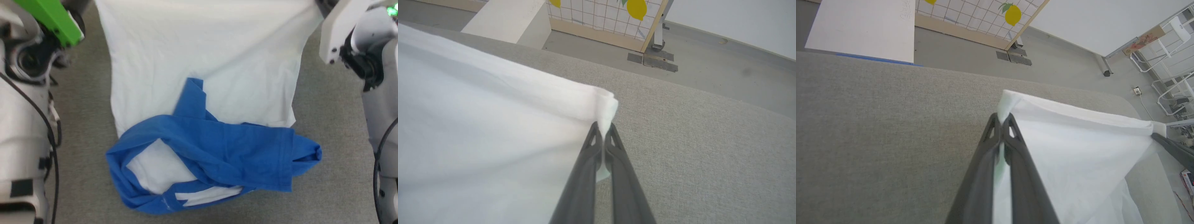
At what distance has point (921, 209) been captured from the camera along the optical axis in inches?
6.00

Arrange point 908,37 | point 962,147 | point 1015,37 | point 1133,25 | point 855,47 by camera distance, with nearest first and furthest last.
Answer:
1. point 962,147
2. point 855,47
3. point 908,37
4. point 1015,37
5. point 1133,25

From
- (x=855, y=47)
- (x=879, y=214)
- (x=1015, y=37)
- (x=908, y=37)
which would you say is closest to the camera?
(x=879, y=214)

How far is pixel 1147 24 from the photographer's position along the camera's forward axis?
1159 mm

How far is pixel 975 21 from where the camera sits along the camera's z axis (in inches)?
26.94

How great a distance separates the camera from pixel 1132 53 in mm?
2509

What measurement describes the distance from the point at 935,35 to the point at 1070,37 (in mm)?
980

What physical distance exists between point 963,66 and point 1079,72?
993 mm

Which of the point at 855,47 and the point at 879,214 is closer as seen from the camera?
the point at 879,214

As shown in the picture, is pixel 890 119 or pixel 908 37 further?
pixel 908 37

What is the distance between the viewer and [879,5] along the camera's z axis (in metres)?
0.450

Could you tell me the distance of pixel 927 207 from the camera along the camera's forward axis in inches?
6.12

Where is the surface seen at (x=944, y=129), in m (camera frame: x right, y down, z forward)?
(-0.062, 0.021, 0.195)

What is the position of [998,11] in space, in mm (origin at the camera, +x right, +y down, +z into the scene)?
(15, -426, 652)

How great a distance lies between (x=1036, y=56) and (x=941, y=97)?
3.139 feet

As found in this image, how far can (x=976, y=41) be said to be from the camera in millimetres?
791

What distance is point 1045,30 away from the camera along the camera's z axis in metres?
1.061

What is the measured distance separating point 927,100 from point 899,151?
69mm

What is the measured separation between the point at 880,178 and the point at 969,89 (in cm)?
15.1

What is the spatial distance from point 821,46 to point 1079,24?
1.300 meters

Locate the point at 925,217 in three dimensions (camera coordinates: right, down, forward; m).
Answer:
(-0.066, 0.100, 0.152)

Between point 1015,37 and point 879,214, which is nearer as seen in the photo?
point 879,214

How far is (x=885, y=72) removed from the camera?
0.195m
